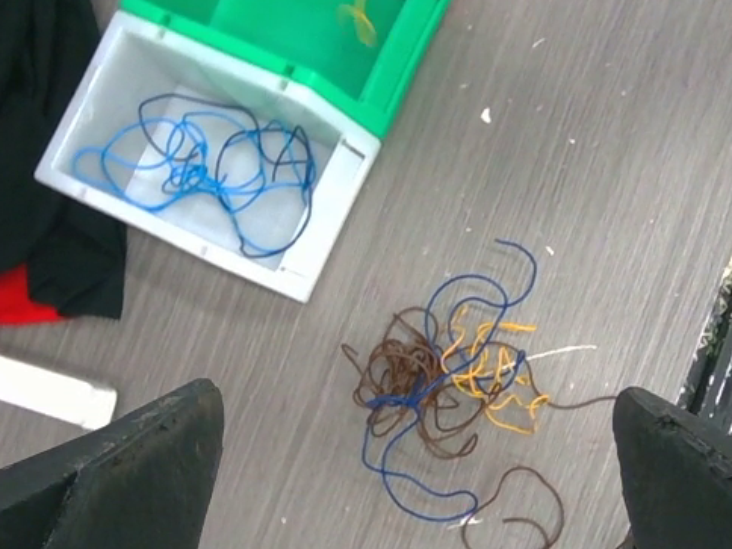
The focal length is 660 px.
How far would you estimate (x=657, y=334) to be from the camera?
420 mm

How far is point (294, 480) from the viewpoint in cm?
45.2

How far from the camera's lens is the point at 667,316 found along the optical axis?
0.421 meters

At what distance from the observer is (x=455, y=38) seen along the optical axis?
0.478m

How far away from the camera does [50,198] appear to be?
476mm

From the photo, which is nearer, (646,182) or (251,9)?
(646,182)

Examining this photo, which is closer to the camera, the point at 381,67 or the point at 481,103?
the point at 381,67

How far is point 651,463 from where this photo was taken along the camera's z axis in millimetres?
116

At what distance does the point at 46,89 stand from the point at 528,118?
1.129 feet

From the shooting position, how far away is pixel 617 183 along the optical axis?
0.441 metres

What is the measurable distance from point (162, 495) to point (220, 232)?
0.382 metres

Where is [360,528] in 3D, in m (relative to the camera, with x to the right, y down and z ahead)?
(-0.003, 0.174, 0.438)

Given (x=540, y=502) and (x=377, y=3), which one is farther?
(x=377, y=3)

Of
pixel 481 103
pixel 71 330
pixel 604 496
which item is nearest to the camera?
pixel 604 496

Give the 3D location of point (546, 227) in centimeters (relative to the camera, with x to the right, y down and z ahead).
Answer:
(12.6, -3.2, 44.5)

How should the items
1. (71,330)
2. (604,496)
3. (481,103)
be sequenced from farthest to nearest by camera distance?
(71,330)
(481,103)
(604,496)

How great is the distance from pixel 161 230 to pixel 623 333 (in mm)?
305

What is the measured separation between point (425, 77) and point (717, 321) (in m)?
0.265

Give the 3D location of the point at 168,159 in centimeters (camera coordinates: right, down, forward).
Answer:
(-14.1, -8.3, 49.4)

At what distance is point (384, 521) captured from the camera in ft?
1.430

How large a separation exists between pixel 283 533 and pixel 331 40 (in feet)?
1.163

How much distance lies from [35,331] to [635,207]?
0.443m

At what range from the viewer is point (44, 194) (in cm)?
47.7
